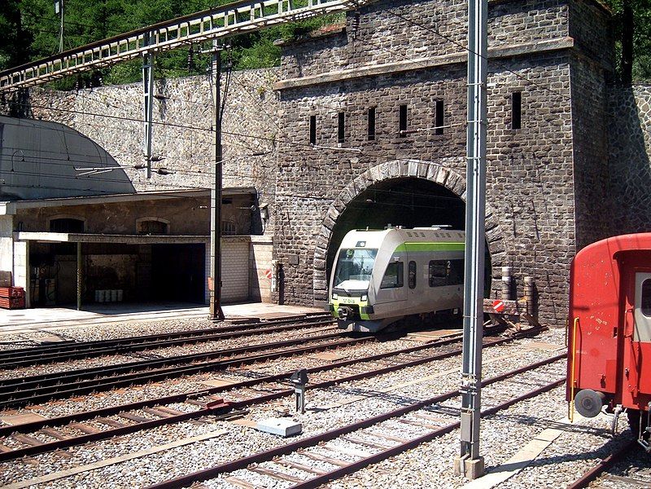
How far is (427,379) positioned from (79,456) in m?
7.11

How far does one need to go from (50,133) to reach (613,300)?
29.4m

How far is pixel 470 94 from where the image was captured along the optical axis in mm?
8320

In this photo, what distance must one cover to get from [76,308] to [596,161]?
18.7 meters

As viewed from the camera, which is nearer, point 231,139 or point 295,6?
point 231,139

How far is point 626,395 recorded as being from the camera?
817 cm

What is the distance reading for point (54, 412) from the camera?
1080 centimetres

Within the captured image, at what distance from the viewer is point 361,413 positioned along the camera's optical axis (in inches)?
426

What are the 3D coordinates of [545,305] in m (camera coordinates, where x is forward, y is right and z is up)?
(21.42, 6.79, -1.87)

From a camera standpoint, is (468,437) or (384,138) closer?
(468,437)

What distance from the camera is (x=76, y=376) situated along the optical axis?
13.3 metres

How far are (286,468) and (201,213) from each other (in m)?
22.2

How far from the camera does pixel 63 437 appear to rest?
31.1 ft

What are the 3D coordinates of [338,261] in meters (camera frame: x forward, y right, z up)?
(19.59, 0.38, -0.47)

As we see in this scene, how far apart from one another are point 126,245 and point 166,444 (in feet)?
69.4

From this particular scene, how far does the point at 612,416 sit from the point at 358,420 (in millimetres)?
4013

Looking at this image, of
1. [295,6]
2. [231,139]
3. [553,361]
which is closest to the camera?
[553,361]

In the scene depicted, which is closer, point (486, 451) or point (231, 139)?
point (486, 451)

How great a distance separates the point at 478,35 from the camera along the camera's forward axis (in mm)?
8250

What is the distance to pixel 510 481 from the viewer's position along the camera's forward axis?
7.93 m

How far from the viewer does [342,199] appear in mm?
25562

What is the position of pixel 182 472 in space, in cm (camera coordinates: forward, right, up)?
(806, -166, -264)

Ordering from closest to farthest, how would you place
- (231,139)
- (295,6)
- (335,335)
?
(335,335) < (231,139) < (295,6)
